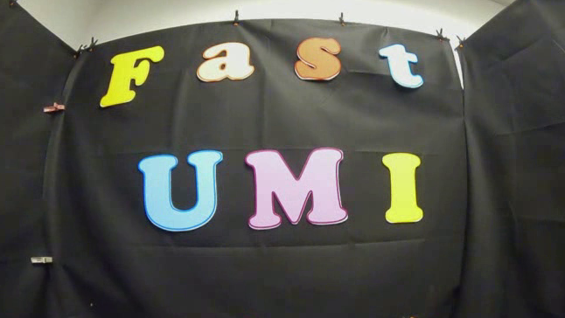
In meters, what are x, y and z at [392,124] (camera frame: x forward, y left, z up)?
(1.122, -0.444, 0.176)

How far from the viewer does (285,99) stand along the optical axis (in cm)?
115.6

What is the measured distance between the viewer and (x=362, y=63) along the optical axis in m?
1.235

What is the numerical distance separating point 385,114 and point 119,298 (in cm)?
140.8

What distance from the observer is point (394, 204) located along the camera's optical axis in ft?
3.296

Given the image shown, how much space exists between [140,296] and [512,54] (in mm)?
1899

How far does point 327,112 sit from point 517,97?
30.87 inches

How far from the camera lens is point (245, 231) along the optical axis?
965 mm

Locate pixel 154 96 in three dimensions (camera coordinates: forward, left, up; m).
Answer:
(1.176, 0.580, 0.338)

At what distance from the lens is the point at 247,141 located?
1087 mm

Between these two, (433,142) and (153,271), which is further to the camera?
(433,142)

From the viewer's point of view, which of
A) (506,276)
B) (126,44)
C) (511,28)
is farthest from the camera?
(126,44)

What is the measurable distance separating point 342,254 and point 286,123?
1.979ft

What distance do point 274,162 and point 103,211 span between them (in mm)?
745

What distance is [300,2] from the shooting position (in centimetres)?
144.8

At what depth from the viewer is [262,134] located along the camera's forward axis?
3.594 feet

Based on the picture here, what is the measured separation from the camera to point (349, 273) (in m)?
0.917

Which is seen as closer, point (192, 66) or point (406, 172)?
point (406, 172)

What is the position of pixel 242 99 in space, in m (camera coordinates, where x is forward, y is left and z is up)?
(1.157, 0.169, 0.285)

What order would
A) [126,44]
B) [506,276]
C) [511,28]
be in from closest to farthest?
[506,276] < [511,28] < [126,44]

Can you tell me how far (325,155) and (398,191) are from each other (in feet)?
1.058

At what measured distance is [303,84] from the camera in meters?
1.183
